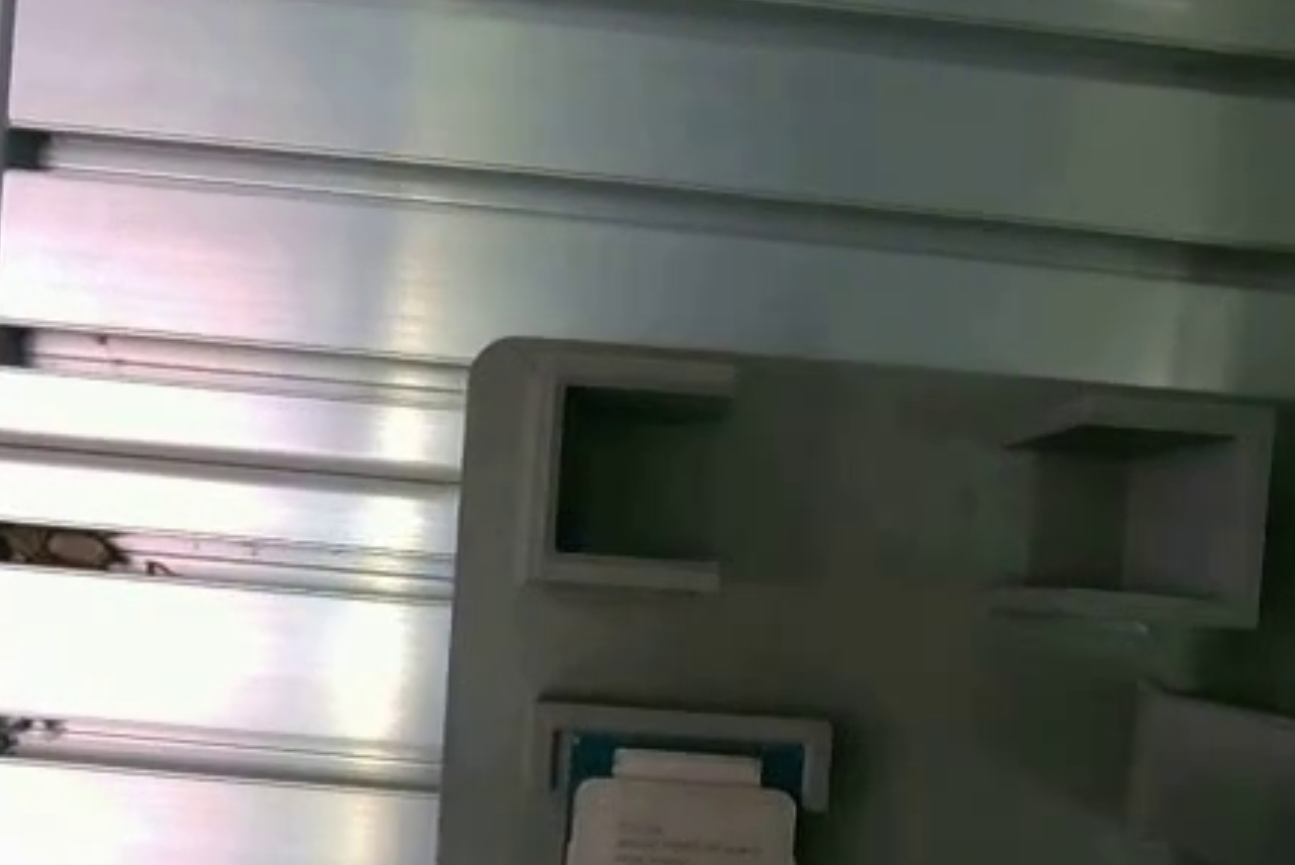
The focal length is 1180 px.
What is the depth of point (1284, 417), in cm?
23.8
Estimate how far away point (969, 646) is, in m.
0.24
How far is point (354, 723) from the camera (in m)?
0.24
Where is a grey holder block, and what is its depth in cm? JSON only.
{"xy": [1147, 488], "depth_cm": 22.9}
